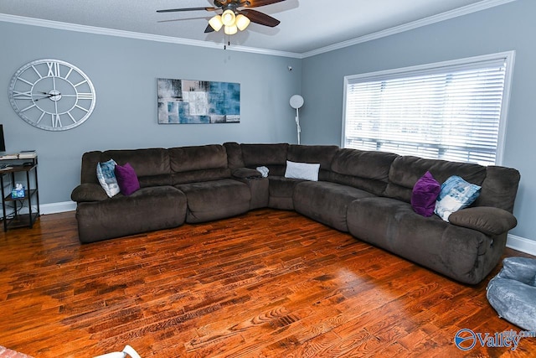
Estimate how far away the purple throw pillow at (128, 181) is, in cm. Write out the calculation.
Edges: (118, 164), (127, 195)
Actual span ≈ 38.9 cm
Apparent span = sqrt((127 - 118)^2 + (195 - 164)^2) = 32 px
Focal length ≈ 320 px
Depth = focal length * actual span / apparent span = 320 * 38.9 / 32 = 389.0 cm
